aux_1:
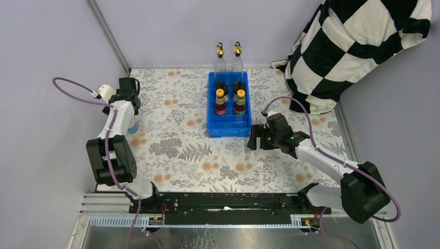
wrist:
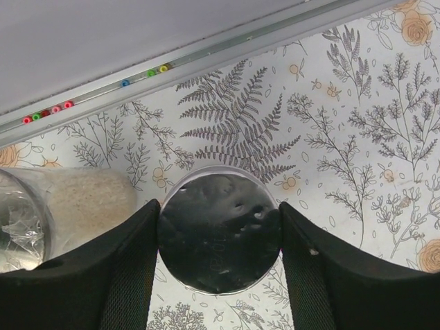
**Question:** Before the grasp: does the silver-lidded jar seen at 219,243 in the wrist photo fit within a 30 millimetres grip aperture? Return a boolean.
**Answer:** false

